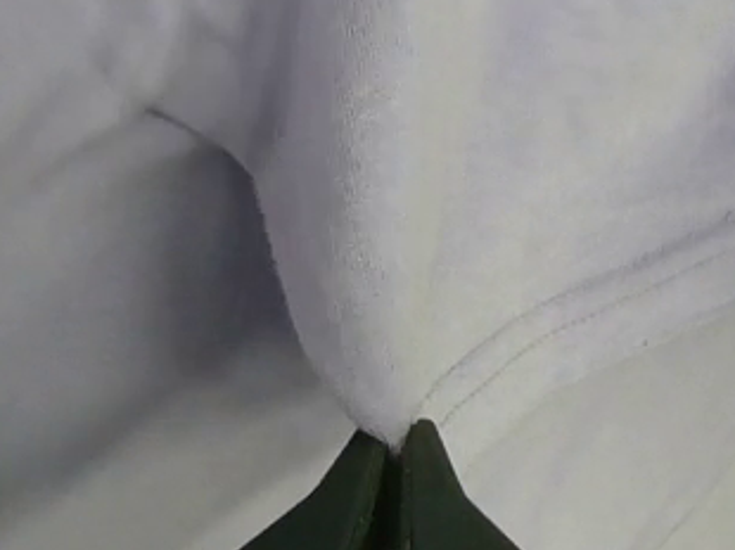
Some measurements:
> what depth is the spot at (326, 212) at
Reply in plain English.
Estimated at 15.1cm.
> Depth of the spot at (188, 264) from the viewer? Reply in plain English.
Maybe 16.5cm.
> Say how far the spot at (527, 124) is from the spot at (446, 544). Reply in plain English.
They're about 11.5cm apart.
